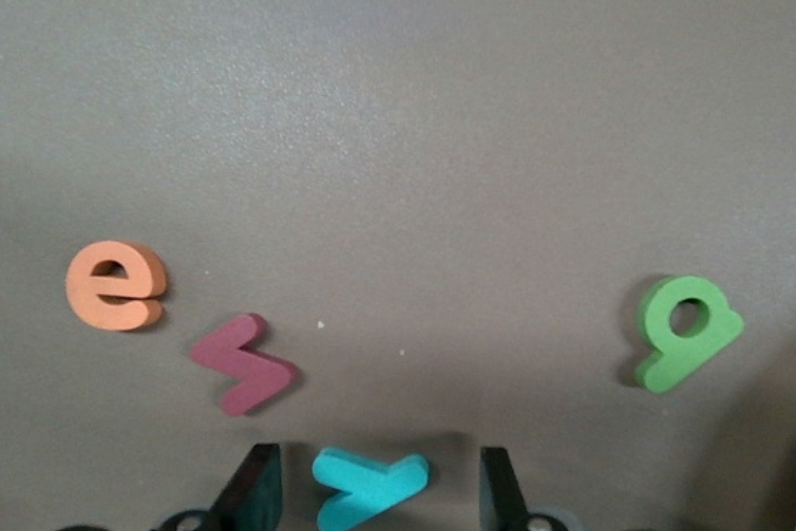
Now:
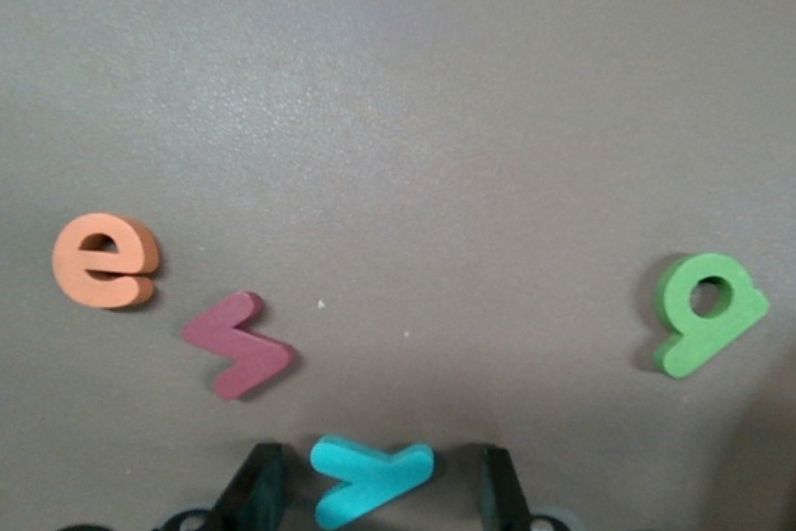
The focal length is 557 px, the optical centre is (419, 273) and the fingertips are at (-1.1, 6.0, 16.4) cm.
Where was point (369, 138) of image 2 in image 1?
[365, 166]
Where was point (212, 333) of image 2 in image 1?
[218, 353]
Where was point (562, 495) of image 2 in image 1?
[556, 490]
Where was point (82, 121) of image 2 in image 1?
[91, 150]
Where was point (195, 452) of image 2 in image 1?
[203, 464]
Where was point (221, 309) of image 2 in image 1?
[226, 330]
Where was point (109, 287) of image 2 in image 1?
[120, 311]
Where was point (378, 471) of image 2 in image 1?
[376, 482]
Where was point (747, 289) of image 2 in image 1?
[724, 310]
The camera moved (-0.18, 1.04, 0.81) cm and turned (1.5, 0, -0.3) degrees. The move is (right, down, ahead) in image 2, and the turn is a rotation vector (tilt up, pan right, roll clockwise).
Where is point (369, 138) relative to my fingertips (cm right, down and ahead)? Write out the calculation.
Same point in image 1: (365, 166)
Lens distortion: small
With the camera's turn undone = (365, 166) rotated by (-1.5, 0, 0.3) degrees = (366, 181)
Disparity in y = 181 - 138 = 43 px
Pixels from centre = 181 - 273 = -92 px
Depth = (focal length * move down - pixels from centre * move ahead) / disparity = (557 * 1.04 - (-92) * 0.81) / 43 = (579.28 - (-74.52)) / 43 = 653.8 / 43 = 15.2 cm
Right of the camera = (x - centre x) * depth / focal length = (369 - 419) * 15.2 / 557 = -1.4 cm
Down from the camera = (y - centre y) * depth / focal length = (138 - 273) * 15.2 / 557 = -3.7 cm
From the fingertips = (right, down, depth) - fingertips = (-1.4, -3.7, 15.2) - (-1.1, 6.0, 16.4) = (-0.3, -9.7, -1.2) cm
Is that point where the fingertips would close? no
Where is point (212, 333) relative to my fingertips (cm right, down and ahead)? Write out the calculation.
Same point in image 1: (218, 353)
Lens distortion: small
With the camera's turn undone = (218, 353) rotated by (-1.5, 0, 0.3) degrees = (217, 367)
Disparity in y = 367 - 333 = 34 px
Pixels from centre = 367 - 273 = 94 px
Depth = (focal length * move down - pixels from centre * move ahead) / disparity = (557 * 1.04 - 94 * 0.81) / 34 = (579.28 - 76.14) / 34 = 503.14 / 34 = 14.8 cm
Right of the camera = (x - centre x) * depth / focal length = (212 - 419) * 14.8 / 557 = -5.5 cm
Down from the camera = (y - centre y) * depth / focal length = (333 - 273) * 14.8 / 557 = 1.6 cm
From the fingertips = (right, down, depth) - fingertips = (-5.5, 1.6, 14.8) - (-1.1, 6.0, 16.4) = (-4.4, -4.4, -1.6) cm
Is that point where the fingertips would close? no
